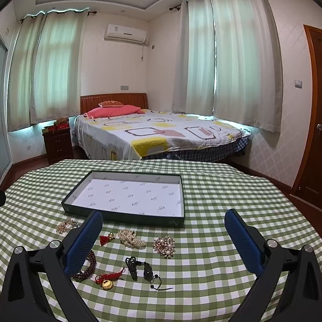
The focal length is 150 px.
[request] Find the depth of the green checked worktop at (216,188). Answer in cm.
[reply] It's 49.5 centimeters away.
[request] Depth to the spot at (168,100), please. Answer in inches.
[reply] 100.2 inches.
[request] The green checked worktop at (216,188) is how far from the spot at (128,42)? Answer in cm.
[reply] approx 321.4 centimeters
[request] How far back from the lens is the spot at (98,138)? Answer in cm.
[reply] Close to 114.4 centimeters.
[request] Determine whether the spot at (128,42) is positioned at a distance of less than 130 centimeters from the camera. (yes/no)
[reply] no
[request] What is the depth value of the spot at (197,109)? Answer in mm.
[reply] 1984 millimeters or so.
